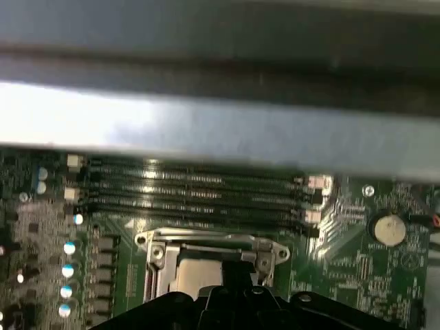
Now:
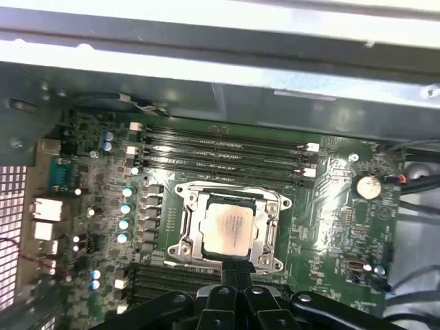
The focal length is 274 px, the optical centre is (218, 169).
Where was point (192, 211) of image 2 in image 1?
[158, 269]
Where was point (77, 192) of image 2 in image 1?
[0, 250]
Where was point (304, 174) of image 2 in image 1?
[305, 216]
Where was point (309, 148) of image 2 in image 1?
[310, 184]
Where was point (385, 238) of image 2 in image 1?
[412, 295]
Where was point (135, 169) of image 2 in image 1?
[79, 217]
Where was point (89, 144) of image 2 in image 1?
[19, 183]
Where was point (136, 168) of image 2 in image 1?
[80, 216]
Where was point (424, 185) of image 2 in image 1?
out of view
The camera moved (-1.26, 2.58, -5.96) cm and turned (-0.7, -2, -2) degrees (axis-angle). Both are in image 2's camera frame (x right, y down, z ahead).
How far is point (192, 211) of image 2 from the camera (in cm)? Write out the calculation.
Same point in image 1: (158, 269)
Lens distortion: small
Without the rotation = (158, 269) rotated by (0.7, 2, 2) degrees = (165, 263)
Disparity in y = 263 - 211 = 52 px
Pixels from centre = 263 - 169 = 94 px
Depth = (focal length * move down - pixels from centre * move ahead) / disparity = (274 * 2.58 - 94 * (-5.96)) / 52 = (706.92 - (-560.24)) / 52 = 1267.16 / 52 = 24.4 cm
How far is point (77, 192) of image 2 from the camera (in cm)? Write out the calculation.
Same point in image 1: (0, 250)
Lens distortion: small
Without the rotation = (0, 250) rotated by (0.7, 2, 2) degrees = (13, 237)
Disparity in x = 13 - 77 = -64 px
Pixels from centre = 13 - 218 = -205 px
Depth = (focal length * move right - pixels from centre * move ahead) / disparity = (274 * (-1.26) - (-205) * (-5.96)) / (-64) = (-345.24 - 1221.8) / (-64) = -1567.04 / (-64) = 24.5 cm
